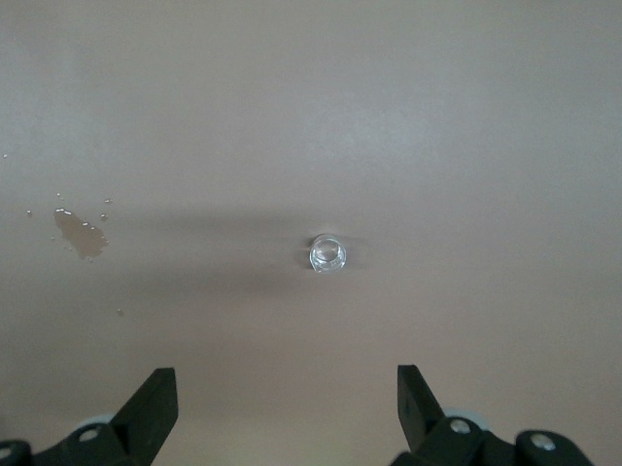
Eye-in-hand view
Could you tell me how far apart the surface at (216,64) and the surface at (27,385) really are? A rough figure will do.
About 61 cm
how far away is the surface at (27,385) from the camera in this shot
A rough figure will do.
About 62 cm
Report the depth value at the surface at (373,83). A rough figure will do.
About 54 cm
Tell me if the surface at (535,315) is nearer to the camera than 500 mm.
No
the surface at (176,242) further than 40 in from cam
No
